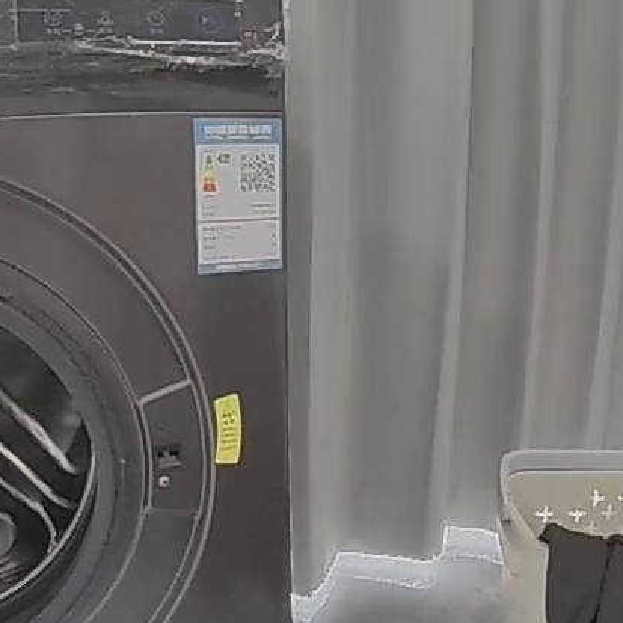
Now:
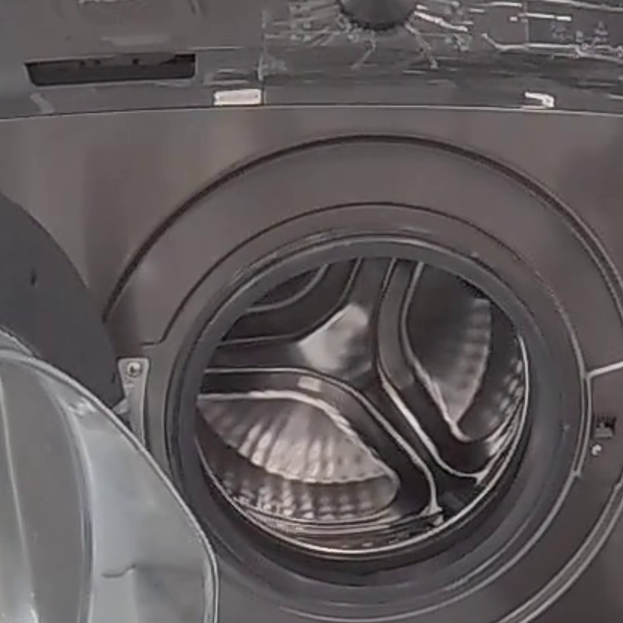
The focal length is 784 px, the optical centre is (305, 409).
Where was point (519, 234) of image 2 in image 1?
[35, 256]
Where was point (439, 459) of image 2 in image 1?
[53, 497]
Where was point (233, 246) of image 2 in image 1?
out of view
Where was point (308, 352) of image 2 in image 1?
out of view
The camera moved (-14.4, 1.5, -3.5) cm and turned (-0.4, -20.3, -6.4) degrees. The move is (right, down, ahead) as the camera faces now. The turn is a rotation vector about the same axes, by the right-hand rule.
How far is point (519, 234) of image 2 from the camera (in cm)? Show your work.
Match in image 1: (35, 256)
Lens distortion: too large to triangulate
Estimated depth ≈ 57.5 cm
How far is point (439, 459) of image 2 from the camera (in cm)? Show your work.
Match in image 1: (53, 497)
Lens distortion: too large to triangulate
Estimated depth ≈ 91.5 cm
